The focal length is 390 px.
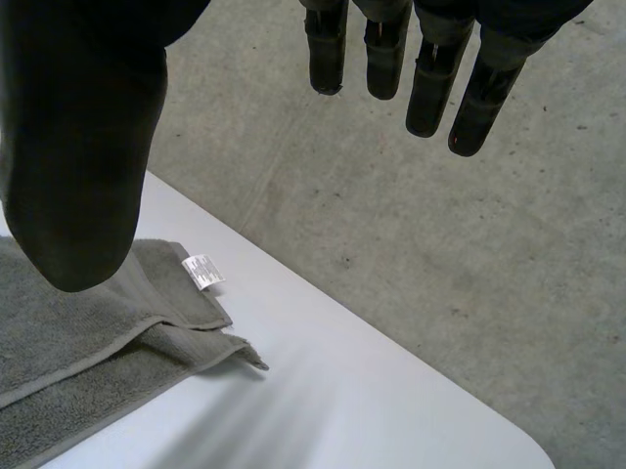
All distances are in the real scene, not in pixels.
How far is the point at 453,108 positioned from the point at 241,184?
0.401 meters

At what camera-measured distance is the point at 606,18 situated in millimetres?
538

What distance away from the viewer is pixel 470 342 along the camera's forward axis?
0.653 m

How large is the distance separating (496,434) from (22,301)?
2.113 feet

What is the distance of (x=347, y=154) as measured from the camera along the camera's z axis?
2.221 ft

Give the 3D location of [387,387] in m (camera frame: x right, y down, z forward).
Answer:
(0.111, 0.221, 0.542)

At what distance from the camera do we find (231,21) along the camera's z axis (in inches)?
28.05

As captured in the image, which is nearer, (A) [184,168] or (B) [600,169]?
(B) [600,169]

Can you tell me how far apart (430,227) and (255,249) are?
32.1 cm

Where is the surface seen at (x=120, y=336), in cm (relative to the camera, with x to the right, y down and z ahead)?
(-16.6, 9.3, 33.7)

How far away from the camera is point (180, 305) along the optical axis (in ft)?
1.440

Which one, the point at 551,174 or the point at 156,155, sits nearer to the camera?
the point at 551,174

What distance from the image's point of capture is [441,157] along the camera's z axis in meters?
0.629

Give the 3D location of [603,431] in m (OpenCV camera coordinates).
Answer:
(0.467, 0.318, 0.607)

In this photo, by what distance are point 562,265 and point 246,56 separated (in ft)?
2.119

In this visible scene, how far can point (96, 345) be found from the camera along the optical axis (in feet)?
1.069

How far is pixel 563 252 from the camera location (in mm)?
592

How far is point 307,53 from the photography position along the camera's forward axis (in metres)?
0.675

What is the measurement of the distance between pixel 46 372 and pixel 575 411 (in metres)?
0.732

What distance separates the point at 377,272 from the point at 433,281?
9.8cm
